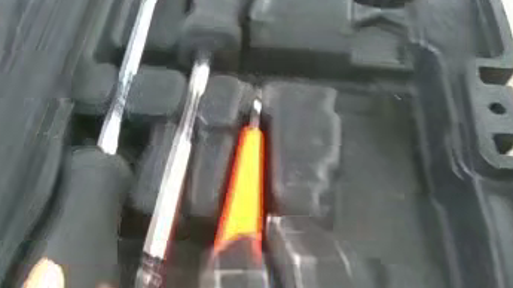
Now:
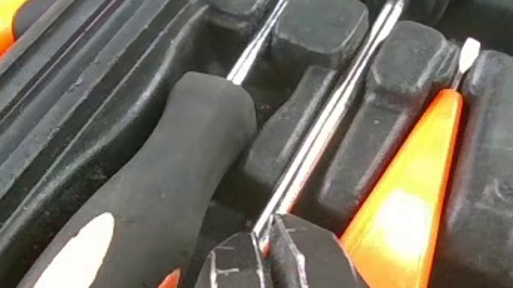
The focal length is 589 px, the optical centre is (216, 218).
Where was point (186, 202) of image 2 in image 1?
[103, 241]
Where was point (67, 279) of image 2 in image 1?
out of view
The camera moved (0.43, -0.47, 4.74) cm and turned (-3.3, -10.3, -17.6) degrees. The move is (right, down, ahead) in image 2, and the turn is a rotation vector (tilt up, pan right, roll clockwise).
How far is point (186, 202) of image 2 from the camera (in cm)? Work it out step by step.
Match in image 1: (103, 241)
Lens distortion: small
With the camera's turn undone = (103, 241) rotated by (3.3, 10.3, 17.6) degrees = (212, 189)
Parallax in x = 212 - 186 = 26 px
Pixels from centre = 212 - 216 = -4 px
Depth = (focal length * move right - pixels from centre * move ahead) / parallax = (589 * 0.43 - (-4) * 4.74) / 26 = (253.27 - (-18.96)) / 26 = 272.23 / 26 = 10.5 cm
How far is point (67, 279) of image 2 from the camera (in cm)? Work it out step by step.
Match in image 1: out of view, so can't triangulate
Depth ≈ 9.0 cm
